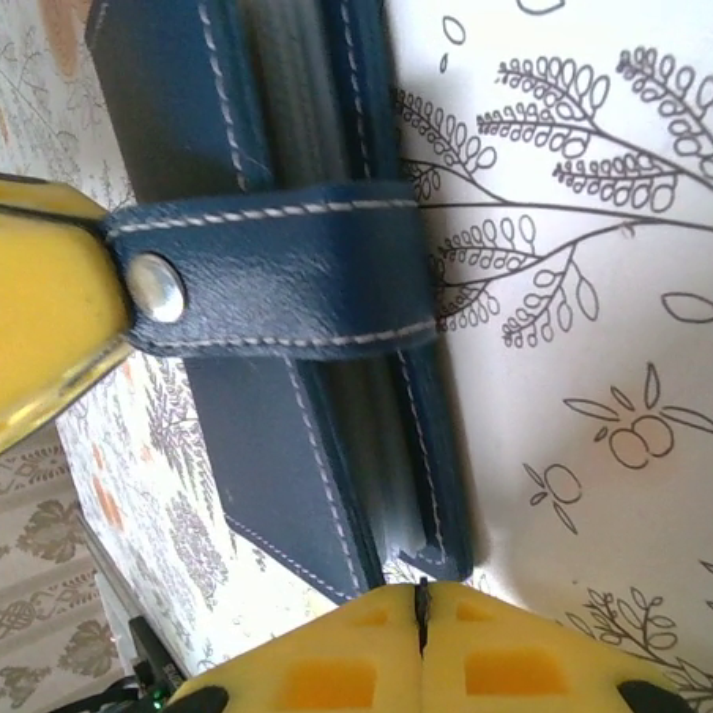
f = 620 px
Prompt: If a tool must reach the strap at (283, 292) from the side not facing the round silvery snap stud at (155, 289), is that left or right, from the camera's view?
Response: Right

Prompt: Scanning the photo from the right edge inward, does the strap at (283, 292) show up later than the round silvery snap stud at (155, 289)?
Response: No

